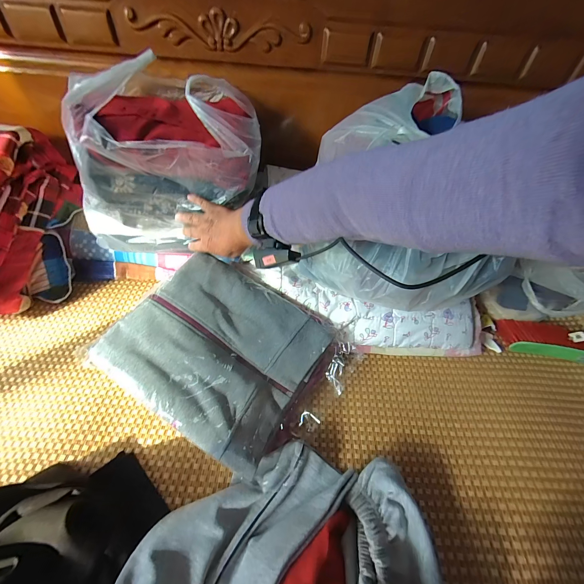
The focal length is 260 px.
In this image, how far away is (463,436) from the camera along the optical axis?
474 mm

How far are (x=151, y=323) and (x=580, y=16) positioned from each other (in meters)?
0.923

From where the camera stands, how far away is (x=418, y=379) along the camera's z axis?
0.538 metres

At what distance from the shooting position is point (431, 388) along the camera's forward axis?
0.527 metres

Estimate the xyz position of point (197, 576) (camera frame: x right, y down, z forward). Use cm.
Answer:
(-11.6, 34.7, 32.4)

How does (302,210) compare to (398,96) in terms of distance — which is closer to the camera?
(302,210)

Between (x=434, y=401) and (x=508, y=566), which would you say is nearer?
(x=508, y=566)

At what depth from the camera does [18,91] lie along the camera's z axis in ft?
1.813

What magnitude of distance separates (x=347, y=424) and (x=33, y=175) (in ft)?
2.665

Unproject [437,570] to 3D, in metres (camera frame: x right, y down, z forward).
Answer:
(0.181, 0.346, 0.330)

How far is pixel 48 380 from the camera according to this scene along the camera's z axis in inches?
19.27

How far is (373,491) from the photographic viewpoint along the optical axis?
0.384 m

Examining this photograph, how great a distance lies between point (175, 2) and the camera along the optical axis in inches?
17.89

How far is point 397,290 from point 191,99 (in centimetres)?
44.6

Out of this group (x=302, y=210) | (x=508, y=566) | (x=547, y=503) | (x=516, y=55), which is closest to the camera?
(x=302, y=210)

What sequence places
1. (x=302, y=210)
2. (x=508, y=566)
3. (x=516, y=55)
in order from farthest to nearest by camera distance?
1. (x=516, y=55)
2. (x=508, y=566)
3. (x=302, y=210)

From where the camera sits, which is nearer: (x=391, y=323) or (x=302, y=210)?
(x=302, y=210)

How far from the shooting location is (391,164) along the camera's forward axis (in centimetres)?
23.4

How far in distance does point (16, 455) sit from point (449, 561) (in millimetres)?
669

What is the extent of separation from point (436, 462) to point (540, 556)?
15.5cm

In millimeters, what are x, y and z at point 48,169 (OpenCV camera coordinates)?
(-562, -282, 611)

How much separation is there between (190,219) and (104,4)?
1.261 feet

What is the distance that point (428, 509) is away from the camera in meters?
0.408
